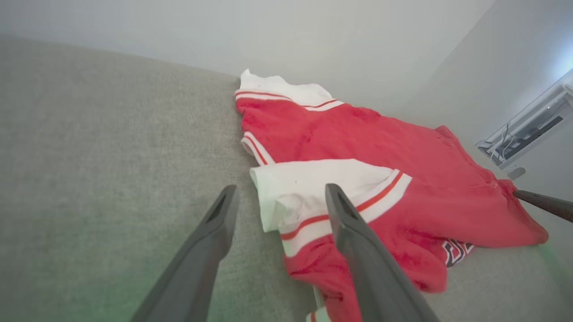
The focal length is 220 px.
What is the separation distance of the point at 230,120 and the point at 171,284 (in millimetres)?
164

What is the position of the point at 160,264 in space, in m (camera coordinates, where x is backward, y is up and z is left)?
(-0.110, -0.059, 0.064)

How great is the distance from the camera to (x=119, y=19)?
0.294m

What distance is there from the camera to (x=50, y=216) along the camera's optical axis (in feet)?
0.355

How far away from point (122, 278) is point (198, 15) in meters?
0.351

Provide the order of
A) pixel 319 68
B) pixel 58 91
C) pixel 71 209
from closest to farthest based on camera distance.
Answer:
pixel 71 209 < pixel 58 91 < pixel 319 68

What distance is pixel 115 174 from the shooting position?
13.6cm

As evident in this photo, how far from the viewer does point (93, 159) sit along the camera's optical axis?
138 mm

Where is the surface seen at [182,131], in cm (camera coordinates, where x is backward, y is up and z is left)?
(-17.6, 1.6, 8.2)

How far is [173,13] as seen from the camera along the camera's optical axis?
12.24 inches

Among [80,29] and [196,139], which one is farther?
[80,29]

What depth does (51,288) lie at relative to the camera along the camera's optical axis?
0.090 meters

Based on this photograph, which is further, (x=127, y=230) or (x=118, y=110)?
(x=118, y=110)

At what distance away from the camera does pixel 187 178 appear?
0.149m

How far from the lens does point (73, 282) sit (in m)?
0.094

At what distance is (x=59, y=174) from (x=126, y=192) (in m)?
0.041

